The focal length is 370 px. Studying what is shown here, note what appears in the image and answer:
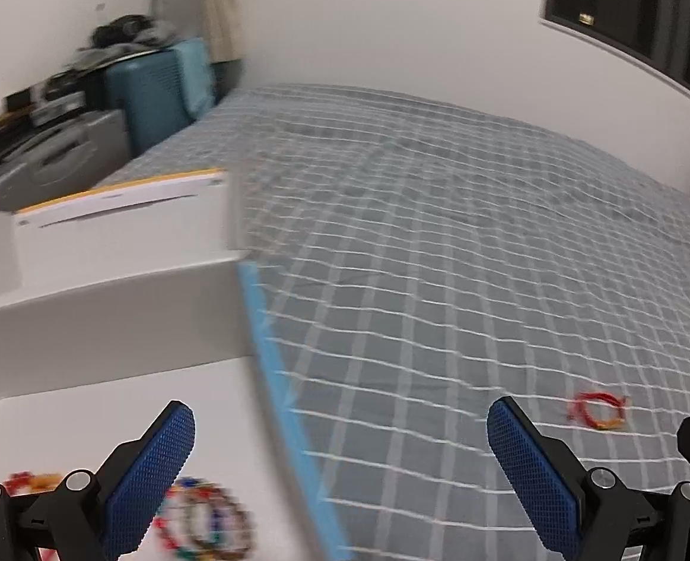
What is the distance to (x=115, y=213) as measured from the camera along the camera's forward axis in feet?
1.40

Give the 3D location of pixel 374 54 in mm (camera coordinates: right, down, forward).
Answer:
(94, -710, 984)

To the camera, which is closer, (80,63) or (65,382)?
(65,382)

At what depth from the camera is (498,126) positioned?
37.28 inches

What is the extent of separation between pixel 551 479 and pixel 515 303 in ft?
1.41

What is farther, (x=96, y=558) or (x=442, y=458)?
(x=442, y=458)

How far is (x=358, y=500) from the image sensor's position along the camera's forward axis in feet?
0.81

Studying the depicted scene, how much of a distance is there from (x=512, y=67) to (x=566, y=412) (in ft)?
3.36

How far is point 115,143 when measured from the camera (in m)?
0.73

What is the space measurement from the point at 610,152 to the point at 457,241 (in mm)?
895

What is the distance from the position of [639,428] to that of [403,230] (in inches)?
17.67

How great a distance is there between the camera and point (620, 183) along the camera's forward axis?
32.04 inches

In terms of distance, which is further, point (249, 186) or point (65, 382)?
point (249, 186)

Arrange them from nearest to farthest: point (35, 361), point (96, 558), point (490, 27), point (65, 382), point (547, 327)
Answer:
point (96, 558) < point (35, 361) < point (65, 382) < point (547, 327) < point (490, 27)

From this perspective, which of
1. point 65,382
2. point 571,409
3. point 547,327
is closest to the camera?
point 65,382

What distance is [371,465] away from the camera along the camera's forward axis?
0.27 metres

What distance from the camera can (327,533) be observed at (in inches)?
5.46

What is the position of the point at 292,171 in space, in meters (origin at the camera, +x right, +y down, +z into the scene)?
(-0.105, -0.222, 0.718)

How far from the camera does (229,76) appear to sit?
1.12 meters

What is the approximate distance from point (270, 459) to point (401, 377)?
0.15 meters

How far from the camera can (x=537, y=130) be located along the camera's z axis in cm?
93.7

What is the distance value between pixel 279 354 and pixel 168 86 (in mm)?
889

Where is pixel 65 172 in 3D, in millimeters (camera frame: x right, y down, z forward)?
(-603, -248, 596)
